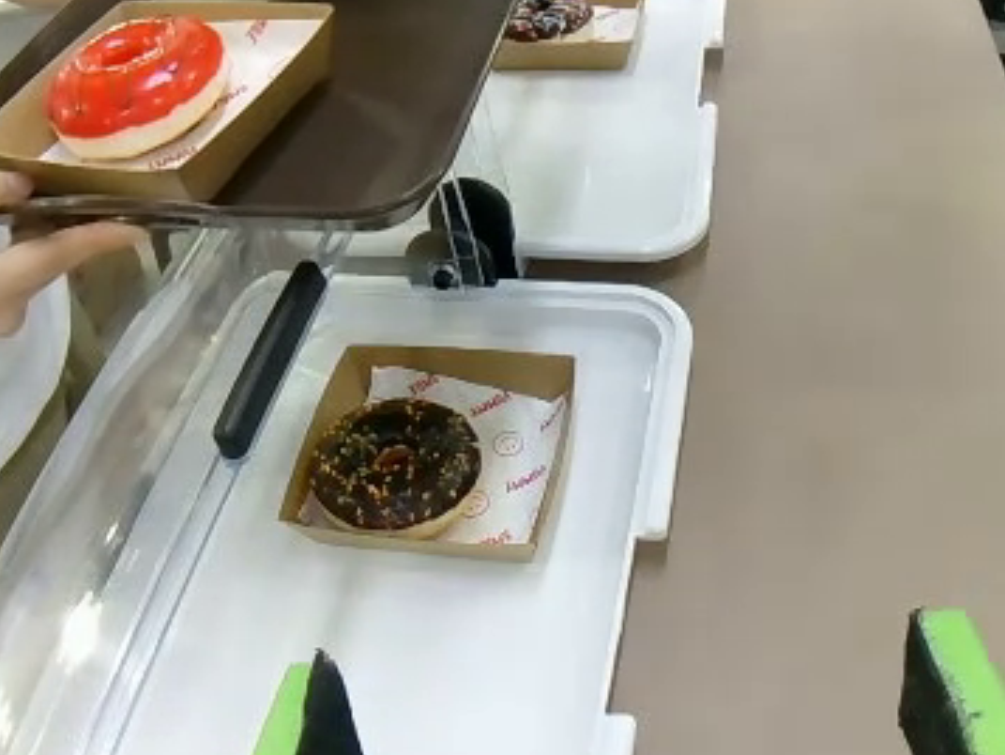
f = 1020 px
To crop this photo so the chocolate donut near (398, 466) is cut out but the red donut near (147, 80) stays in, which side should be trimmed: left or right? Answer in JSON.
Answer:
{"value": "right"}
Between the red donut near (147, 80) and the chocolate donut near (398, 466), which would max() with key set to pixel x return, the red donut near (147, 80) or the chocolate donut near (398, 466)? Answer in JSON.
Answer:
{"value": "the chocolate donut"}
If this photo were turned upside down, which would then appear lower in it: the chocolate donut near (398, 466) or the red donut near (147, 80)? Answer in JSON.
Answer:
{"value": "the red donut"}
